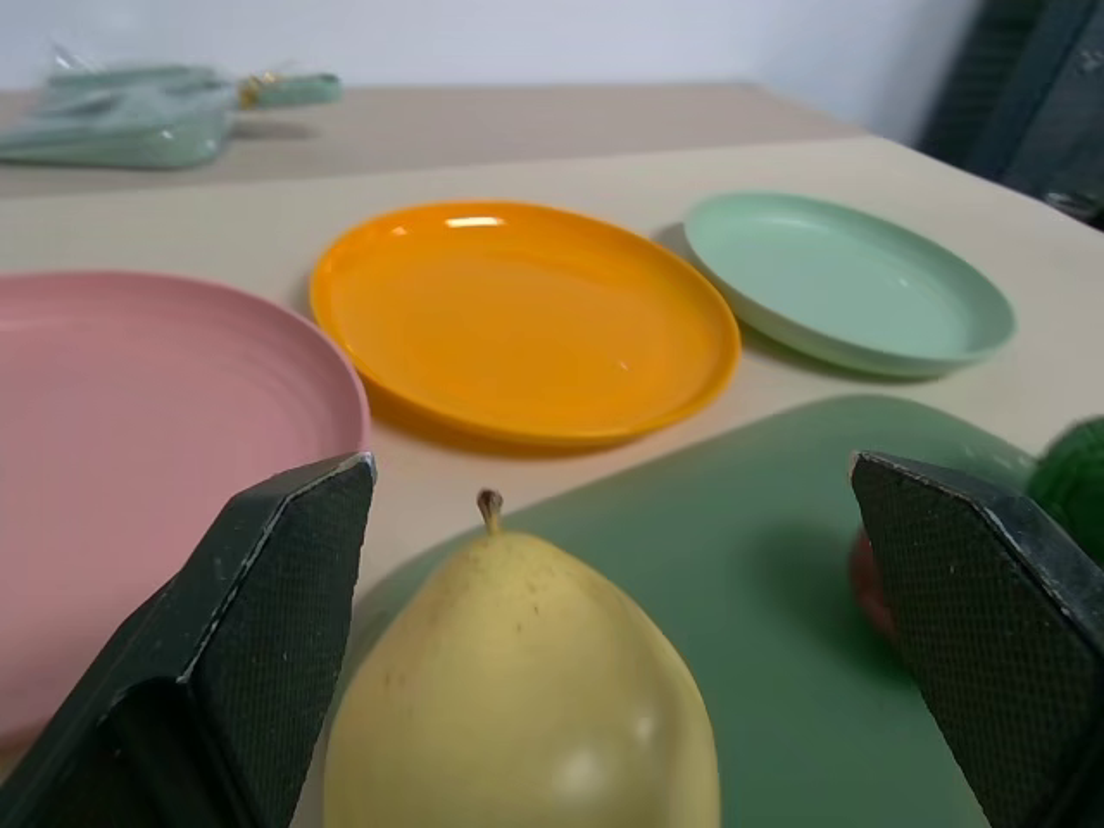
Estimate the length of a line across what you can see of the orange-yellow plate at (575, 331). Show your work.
Physical size ≈ 19.1 cm
Edges: (313, 287), (736, 358)
Size in the image = √((736 - 313)² + (358 - 287)²) = 429 px
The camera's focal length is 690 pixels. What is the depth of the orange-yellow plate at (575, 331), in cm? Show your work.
Distance from the camera = focal length · physical size / size in the image = 690 · 19.1 / 429 = 30.7 cm
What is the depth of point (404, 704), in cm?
11.3
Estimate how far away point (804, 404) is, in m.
0.315
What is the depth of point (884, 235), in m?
0.461
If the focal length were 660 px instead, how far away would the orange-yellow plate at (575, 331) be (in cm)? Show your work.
Distance from the camera = focal length · physical size / size in the image = 660 · 19.1 / 429 = 29.4 cm
